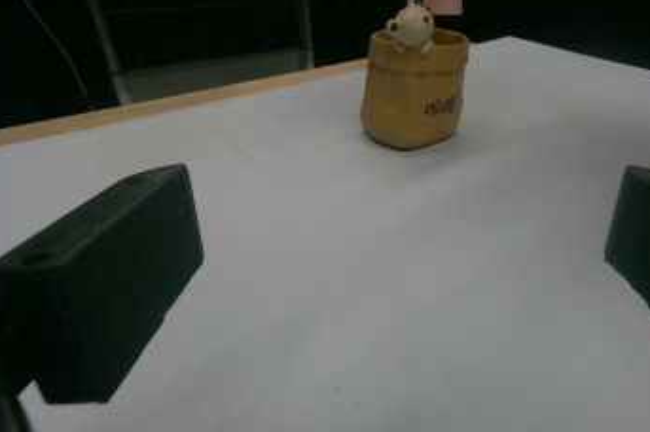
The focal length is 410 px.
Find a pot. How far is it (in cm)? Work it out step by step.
Pixel: (414, 90)
Edges: (406, 148), (424, 7)
Span in pixels = sqrt((424 - 406)**2 + (148 - 7)**2) = 142 px
Real span ~ 10.1 cm
Depth = focal length * real span / span in pixels = 410 * 10.1 / 142 = 29.2 cm
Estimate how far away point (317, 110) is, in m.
0.39
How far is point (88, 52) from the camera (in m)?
1.38
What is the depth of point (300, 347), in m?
0.17
